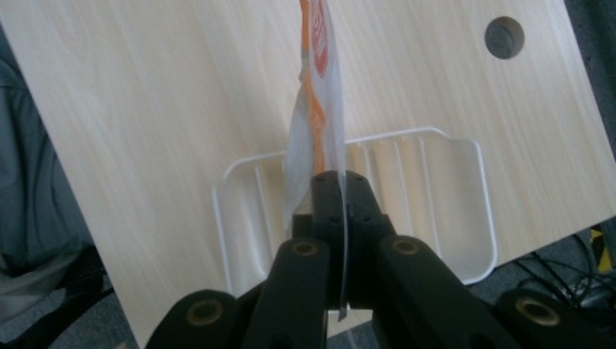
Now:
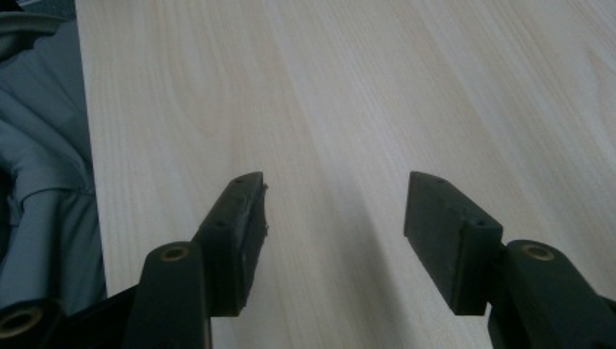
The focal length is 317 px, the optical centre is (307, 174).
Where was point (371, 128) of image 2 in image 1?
[159, 53]
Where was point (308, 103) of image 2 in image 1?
[128, 40]
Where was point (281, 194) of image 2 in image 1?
[119, 85]
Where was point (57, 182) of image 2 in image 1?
[3, 82]
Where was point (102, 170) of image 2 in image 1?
[29, 76]
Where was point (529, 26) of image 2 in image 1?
out of view
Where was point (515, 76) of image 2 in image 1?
[227, 25]
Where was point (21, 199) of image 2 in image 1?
out of view
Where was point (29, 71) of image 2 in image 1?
out of view
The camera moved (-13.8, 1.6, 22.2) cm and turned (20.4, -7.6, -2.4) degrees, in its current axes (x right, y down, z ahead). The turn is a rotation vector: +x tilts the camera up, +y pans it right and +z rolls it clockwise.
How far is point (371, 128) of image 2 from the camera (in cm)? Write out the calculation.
Same point in image 1: (159, 53)
Lens distortion: small
Corrected for the turn = (159, 53) rotated by (-20.4, 7.6, 2.4) degrees = (218, 170)
Parallax in x = 218 − 371 = -153 px
Pixels from centre = 218 − 307 = -89 px
Depth = (focal length × move right − pixels from centre × move ahead) ÷ parallax = (317 × (-13.8) − (-89) × 22.2) ÷ (-153) = (-4374.6 − (-1975.8)) ÷ (-153) = -2398.8 ÷ (-153) = 15.7 cm
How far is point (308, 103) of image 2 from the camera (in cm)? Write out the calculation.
Same point in image 1: (128, 40)
Lens distortion: small
Corrected for the turn = (128, 40) rotated by (-20.4, 7.6, 2.4) degrees = (194, 159)
Parallax in x = 194 − 308 = -114 px
Pixels from centre = 194 − 307 = -113 px
Depth = (focal length × move right − pixels from centre × move ahead) ÷ parallax = (317 × (-13.8) − (-113) × 22.2) ÷ (-114) = (-4374.6 − (-2508.6)) ÷ (-114) = -1866 ÷ (-114) = 16.4 cm
